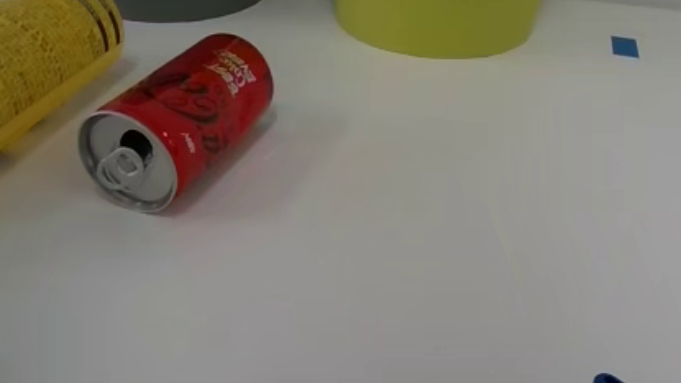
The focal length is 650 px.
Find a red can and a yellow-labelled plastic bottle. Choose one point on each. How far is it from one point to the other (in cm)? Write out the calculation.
Red can: pixel (178, 120), depth ≈ 29.0 cm
Yellow-labelled plastic bottle: pixel (25, 79), depth ≈ 32.7 cm
Difference across the image ≈ 9.3 cm
Depth difference = 32.7 − 29.0 = 3.7 cm
Distance = √(difference across the image² + depth difference²) = √(9.3² + 3.7²) = 10.0 cm
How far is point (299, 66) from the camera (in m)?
0.445
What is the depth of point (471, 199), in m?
0.327
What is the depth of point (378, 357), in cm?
24.3
